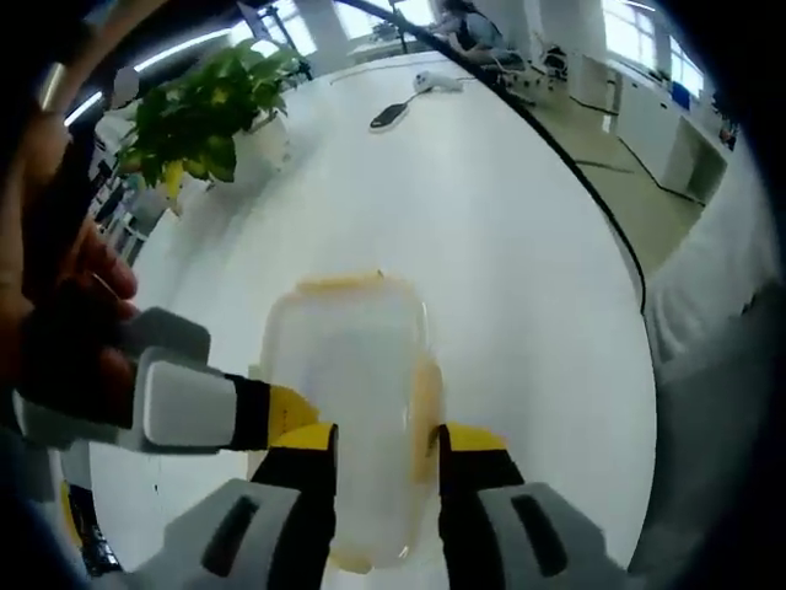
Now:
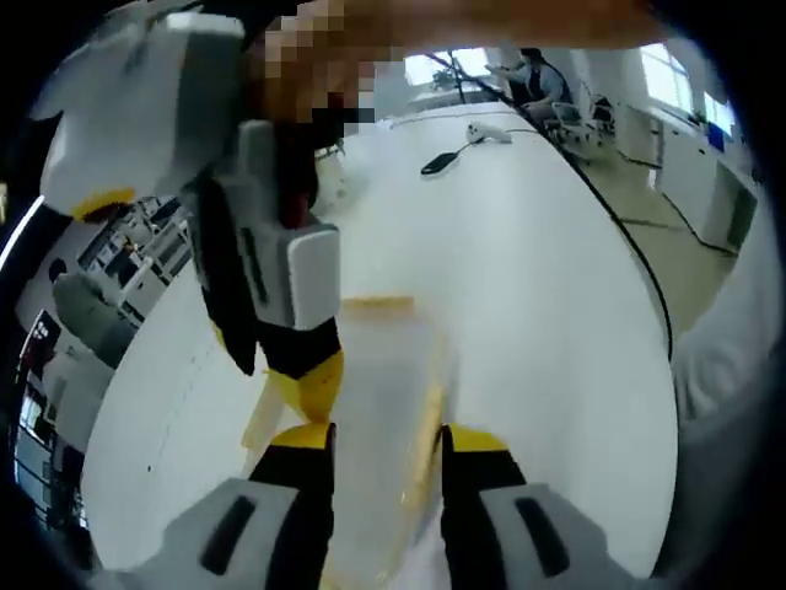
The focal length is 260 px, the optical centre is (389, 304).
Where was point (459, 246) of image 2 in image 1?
[420, 206]
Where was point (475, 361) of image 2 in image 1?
[453, 329]
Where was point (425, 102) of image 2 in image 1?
[366, 54]
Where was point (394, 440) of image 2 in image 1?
[387, 417]
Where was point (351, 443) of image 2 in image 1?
[346, 426]
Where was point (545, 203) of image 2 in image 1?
[506, 156]
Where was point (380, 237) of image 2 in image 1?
[334, 203]
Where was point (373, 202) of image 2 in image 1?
[322, 164]
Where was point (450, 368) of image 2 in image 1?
[428, 337]
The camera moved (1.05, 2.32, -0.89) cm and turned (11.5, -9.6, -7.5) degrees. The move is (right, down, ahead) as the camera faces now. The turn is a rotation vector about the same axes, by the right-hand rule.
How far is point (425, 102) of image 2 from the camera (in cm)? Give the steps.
In image 1: (366, 54)
Lens distortion: too large to triangulate
Depth by eye ≈ 217.1 cm
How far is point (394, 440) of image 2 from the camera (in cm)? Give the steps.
In image 1: (387, 417)
Lens distortion: too large to triangulate
Depth by eye ≈ 17.6 cm
